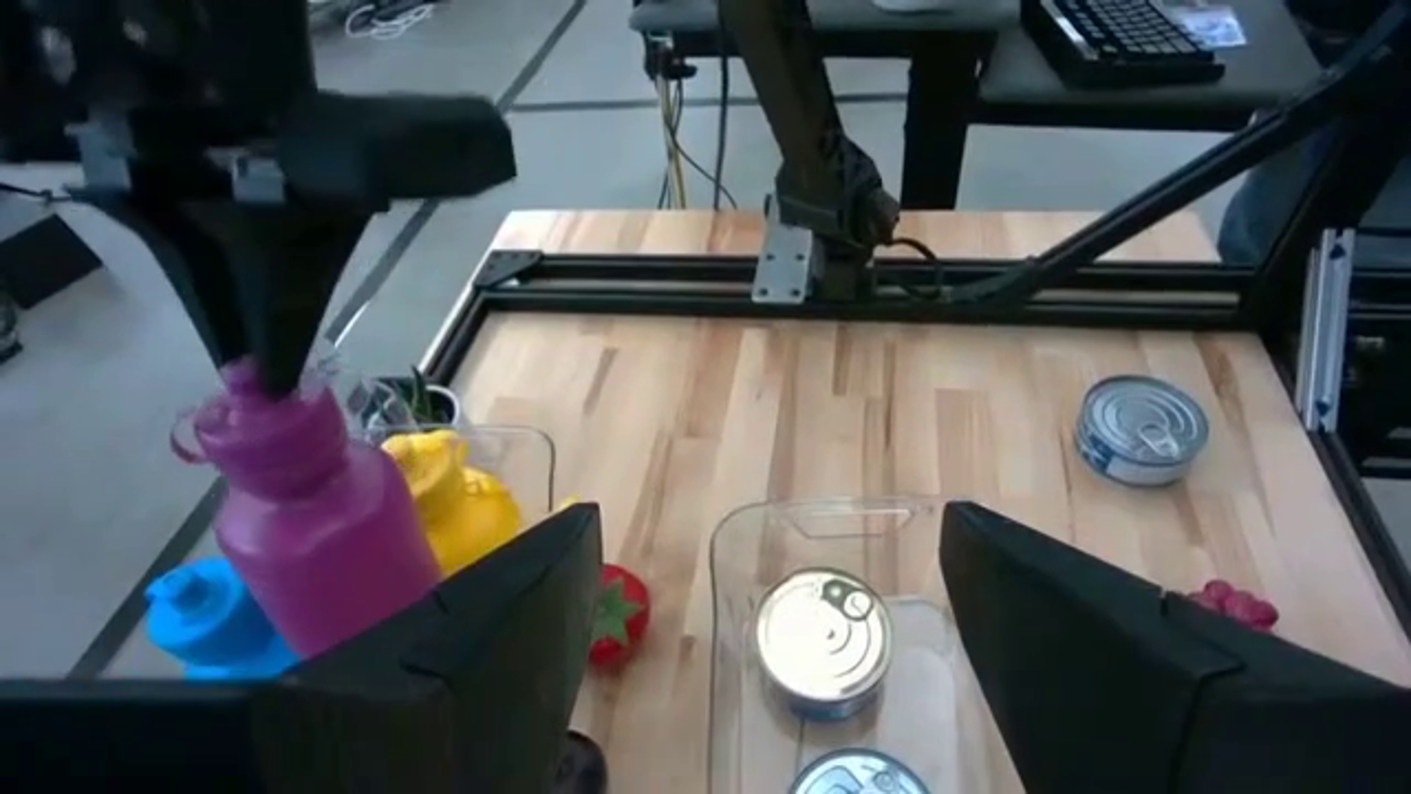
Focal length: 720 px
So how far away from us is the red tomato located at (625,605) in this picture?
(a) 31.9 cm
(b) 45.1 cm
b
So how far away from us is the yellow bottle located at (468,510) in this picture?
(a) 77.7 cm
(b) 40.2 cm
b
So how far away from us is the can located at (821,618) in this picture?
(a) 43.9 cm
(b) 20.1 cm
a
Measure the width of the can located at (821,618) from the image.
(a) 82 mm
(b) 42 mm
a
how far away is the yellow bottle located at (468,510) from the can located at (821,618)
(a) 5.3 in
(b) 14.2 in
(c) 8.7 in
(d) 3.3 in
c
